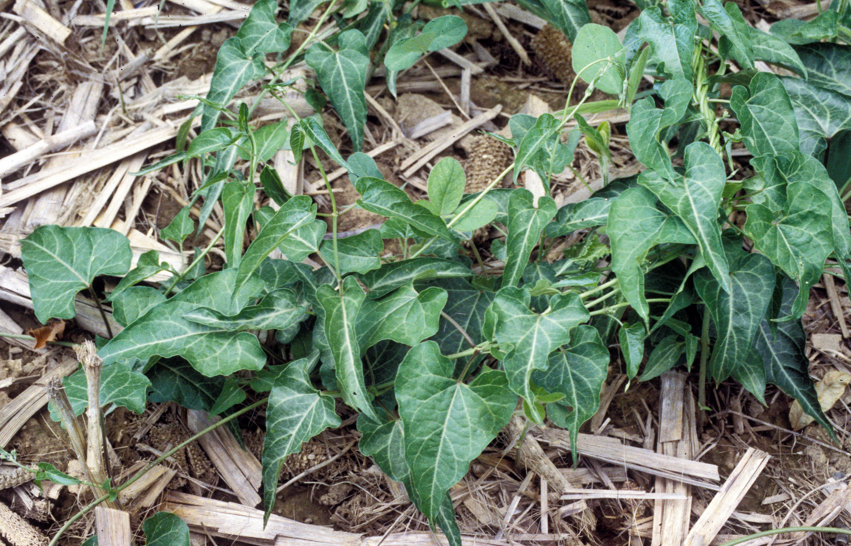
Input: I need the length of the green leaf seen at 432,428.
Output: Roughly 9.5 cm.
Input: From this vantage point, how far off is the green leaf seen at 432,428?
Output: Roughly 39.4 cm.
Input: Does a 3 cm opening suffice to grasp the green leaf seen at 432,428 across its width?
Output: No.
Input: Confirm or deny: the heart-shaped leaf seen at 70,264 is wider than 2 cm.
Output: Yes.
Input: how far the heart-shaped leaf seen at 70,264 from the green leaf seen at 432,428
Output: Roughly 25.3 cm.
